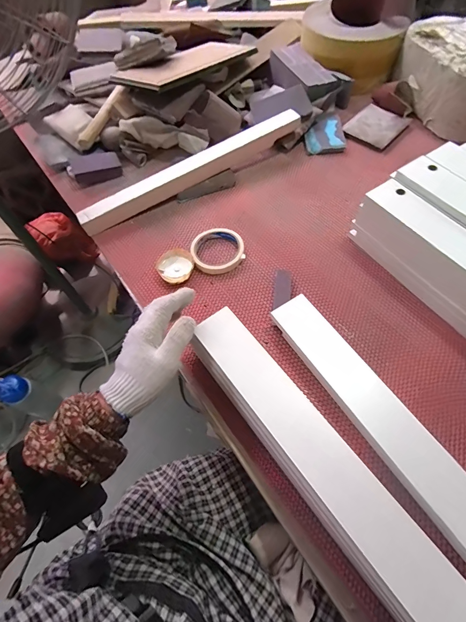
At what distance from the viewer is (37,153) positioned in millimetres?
747

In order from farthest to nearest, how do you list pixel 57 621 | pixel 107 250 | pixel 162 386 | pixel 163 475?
pixel 107 250, pixel 163 475, pixel 162 386, pixel 57 621

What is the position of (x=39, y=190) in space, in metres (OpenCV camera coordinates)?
(-0.841, -0.524, 1.404)

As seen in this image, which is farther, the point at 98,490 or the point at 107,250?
the point at 107,250

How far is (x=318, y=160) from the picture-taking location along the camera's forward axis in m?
0.68

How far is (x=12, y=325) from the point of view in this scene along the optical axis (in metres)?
1.08

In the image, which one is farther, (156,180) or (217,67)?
(217,67)

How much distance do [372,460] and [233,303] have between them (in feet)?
0.97

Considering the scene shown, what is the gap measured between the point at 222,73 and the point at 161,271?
514 millimetres

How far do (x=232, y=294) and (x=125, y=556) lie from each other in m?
0.39

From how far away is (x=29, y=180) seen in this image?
1.35 m

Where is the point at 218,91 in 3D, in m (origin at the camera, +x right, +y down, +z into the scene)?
(-0.034, -0.506, 0.744)

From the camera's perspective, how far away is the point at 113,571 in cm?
37.7

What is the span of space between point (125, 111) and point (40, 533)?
30.27 inches

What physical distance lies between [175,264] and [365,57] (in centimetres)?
65.3

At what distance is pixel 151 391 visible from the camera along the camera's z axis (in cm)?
35.6

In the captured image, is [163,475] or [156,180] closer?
[163,475]

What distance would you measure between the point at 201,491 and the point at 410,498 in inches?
10.47

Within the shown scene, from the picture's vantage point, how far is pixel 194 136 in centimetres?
70.1

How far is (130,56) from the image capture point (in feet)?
2.18

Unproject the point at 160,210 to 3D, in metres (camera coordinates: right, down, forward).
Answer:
(-0.145, -0.199, 0.643)

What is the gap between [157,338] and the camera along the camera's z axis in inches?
14.79

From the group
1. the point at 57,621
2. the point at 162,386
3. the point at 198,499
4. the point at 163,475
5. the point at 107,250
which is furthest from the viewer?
the point at 107,250
